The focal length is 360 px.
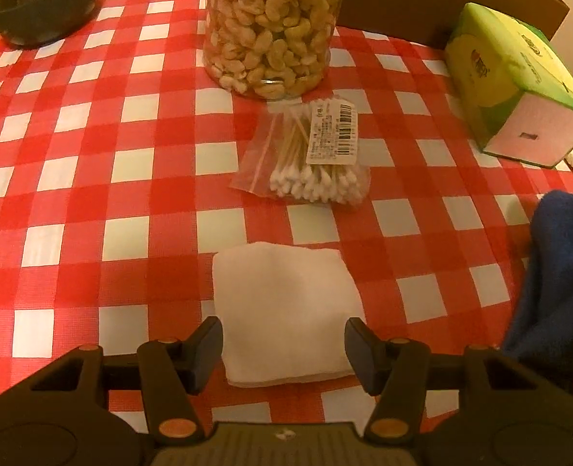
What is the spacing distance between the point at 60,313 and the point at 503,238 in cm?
29.1

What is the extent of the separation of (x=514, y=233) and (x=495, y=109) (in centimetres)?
9.7

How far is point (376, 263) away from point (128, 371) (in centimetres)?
15.5

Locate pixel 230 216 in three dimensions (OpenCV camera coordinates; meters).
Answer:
(-0.032, -0.010, 0.210)

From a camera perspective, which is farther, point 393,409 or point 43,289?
point 43,289

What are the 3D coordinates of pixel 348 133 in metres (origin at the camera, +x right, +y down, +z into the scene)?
(0.038, -0.061, 0.213)

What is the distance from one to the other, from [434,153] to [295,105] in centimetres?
11.2

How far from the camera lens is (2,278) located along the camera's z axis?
0.551 feet

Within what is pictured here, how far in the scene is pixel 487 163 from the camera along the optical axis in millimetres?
264

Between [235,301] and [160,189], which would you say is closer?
[235,301]

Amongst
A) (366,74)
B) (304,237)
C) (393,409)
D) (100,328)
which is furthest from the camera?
(366,74)

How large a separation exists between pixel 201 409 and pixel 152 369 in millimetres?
92

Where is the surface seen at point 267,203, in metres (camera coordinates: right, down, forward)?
(-0.012, -0.018, 0.217)

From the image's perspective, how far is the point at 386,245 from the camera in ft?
0.700

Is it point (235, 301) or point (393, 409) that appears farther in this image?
point (235, 301)

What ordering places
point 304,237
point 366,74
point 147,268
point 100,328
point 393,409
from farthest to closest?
point 366,74
point 304,237
point 147,268
point 100,328
point 393,409

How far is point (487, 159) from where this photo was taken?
0.267 meters

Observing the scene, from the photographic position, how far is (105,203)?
20.2cm

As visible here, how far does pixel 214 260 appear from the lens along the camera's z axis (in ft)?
0.621

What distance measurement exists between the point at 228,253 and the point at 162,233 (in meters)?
0.042

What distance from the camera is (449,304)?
0.199 metres

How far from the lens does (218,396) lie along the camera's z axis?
15.9 cm

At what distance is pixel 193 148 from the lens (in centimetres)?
23.1
